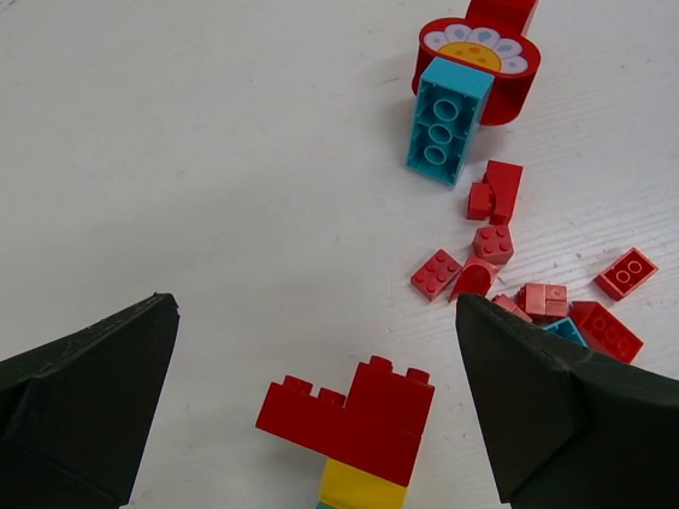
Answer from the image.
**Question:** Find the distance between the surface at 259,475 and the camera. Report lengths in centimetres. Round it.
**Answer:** 24cm.

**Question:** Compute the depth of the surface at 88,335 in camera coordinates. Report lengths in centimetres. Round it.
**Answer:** 11cm.

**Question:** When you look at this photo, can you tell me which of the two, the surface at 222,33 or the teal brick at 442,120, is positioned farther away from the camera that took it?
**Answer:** The surface at 222,33.

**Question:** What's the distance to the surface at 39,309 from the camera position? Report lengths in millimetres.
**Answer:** 288mm.

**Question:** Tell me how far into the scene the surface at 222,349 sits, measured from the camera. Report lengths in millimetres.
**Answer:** 263mm.

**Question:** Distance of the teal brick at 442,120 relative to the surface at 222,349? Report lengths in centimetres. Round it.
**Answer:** 17cm.

